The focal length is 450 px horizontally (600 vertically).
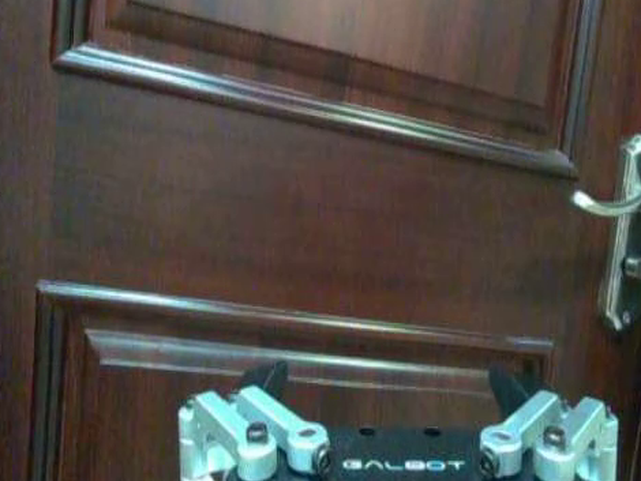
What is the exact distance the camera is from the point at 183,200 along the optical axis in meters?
0.366

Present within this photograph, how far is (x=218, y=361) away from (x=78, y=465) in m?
0.123

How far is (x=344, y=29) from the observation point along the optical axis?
0.367 m

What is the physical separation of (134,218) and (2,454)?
169 mm

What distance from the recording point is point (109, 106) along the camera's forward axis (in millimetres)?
350

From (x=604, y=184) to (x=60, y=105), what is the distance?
0.483 meters

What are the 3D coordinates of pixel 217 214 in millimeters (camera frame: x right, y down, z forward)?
(-82, -16, 371)

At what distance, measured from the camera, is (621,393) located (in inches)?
17.47

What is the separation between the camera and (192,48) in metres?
0.354

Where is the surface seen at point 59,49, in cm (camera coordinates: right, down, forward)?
(-18.8, -10.4, 34.0)

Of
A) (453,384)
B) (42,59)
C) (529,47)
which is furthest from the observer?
(453,384)

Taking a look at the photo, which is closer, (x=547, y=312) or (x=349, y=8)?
(x=349, y=8)

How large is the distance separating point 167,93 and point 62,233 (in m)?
0.112

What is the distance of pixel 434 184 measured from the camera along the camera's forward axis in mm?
396

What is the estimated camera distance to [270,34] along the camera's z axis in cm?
36.0

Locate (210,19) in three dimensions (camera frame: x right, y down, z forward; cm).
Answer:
(-8.4, -12.9, 35.3)

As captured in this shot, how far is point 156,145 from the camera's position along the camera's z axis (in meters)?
0.358

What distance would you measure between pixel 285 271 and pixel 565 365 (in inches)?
11.76

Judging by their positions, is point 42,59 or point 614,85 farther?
point 614,85

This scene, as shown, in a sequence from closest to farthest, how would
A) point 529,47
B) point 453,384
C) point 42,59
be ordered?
point 42,59 < point 529,47 < point 453,384

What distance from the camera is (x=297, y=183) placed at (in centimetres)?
37.8

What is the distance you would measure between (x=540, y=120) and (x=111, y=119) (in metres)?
0.371

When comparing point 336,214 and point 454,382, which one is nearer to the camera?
point 336,214
